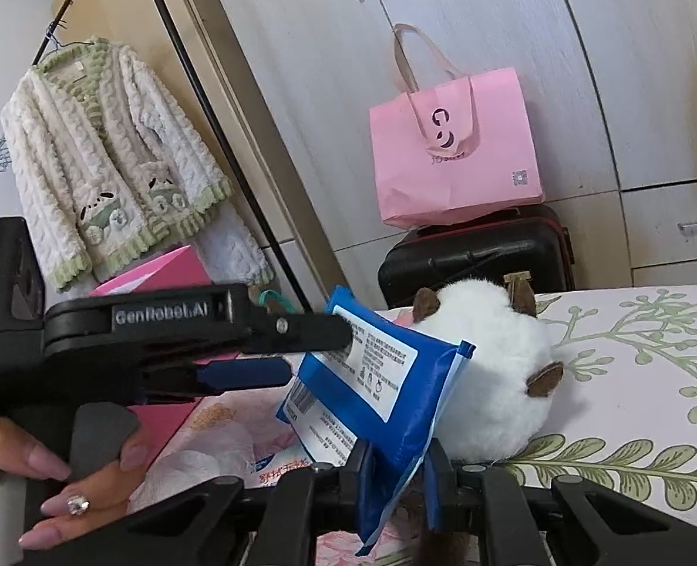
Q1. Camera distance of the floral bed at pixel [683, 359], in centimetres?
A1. 18 cm

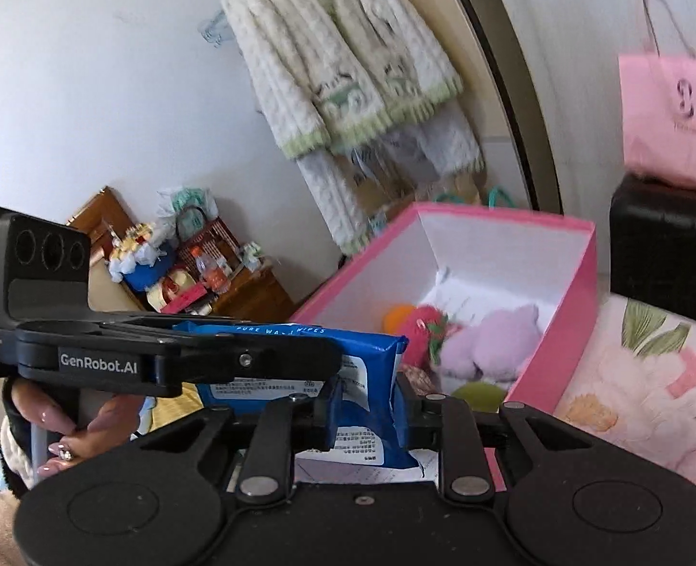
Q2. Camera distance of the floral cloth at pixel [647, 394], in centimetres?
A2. 20 cm

